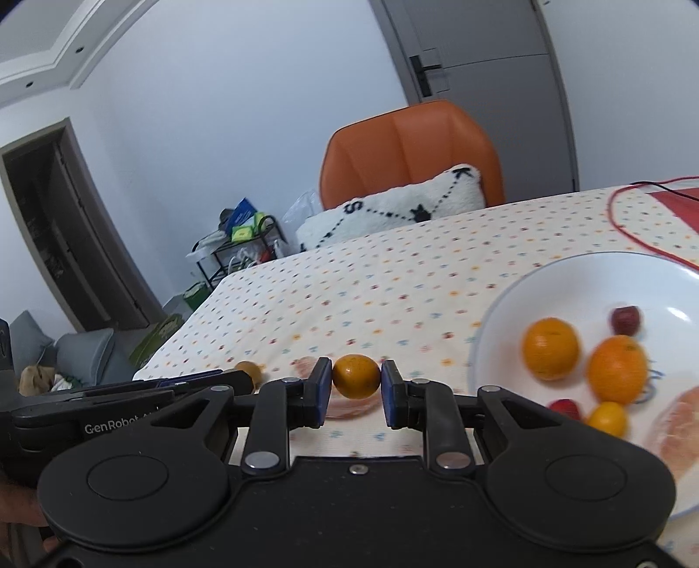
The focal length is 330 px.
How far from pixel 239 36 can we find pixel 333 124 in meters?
0.849

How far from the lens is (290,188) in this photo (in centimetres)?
193.2

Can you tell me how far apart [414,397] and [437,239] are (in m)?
0.341

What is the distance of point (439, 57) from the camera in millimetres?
1340

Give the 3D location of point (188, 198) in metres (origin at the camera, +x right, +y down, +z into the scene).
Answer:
(-1.244, -0.660, 2.080)

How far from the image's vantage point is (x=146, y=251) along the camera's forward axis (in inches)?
94.92

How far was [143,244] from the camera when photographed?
238.3cm

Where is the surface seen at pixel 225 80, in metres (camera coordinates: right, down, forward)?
(-0.815, -1.274, 1.577)

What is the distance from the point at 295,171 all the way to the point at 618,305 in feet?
6.285

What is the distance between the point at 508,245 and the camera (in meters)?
0.340

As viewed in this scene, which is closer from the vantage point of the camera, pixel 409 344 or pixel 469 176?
pixel 409 344

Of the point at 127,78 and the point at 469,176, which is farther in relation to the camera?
the point at 127,78

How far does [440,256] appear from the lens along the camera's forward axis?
372 millimetres

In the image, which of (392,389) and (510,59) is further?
(510,59)

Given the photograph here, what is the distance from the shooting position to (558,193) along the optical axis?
63.52 inches

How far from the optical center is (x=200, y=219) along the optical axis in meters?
2.169

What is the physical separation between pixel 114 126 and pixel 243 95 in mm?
1262

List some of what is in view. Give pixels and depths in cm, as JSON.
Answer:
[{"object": "white plate", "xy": [515, 297], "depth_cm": 21.3}, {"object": "small orange kumquat", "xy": [356, 375], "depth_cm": 12.8}]
